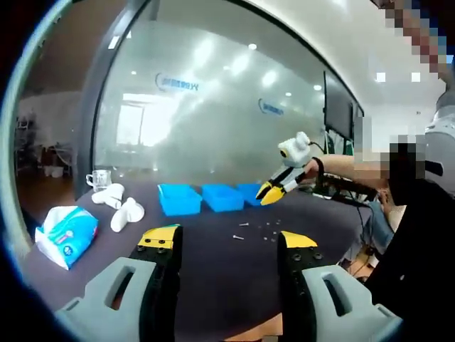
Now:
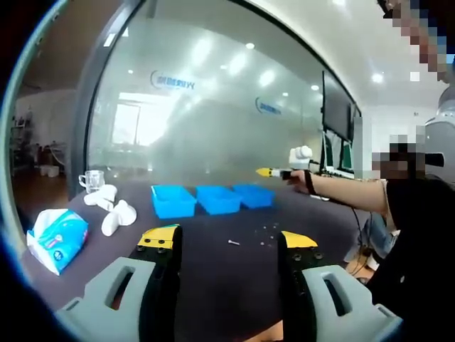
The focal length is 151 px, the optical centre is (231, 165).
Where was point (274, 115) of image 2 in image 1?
[276, 115]
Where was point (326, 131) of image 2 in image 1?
[329, 131]
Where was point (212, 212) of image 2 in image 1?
[217, 210]
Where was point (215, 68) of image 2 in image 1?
[218, 69]
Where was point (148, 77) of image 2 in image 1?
[152, 79]
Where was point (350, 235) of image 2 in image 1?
[351, 232]
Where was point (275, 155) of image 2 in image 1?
[278, 155]
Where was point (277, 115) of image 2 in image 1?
[280, 116]
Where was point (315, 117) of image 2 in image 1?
[317, 117]
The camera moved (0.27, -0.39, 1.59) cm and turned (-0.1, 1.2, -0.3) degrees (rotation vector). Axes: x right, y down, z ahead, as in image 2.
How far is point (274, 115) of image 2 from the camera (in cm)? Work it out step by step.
In image 1: (276, 115)
Lens distortion: small
Without the rotation = (276, 115) rotated by (0.1, -1.2, 0.3) degrees = (273, 115)
Shift in x = 273 - 274 = -1 px, too small to triangulate
Estimated depth ~ 99.4 cm
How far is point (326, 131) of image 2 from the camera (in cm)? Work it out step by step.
In image 1: (329, 131)
Lens distortion: too large to triangulate
Estimated depth ~ 85.4 cm
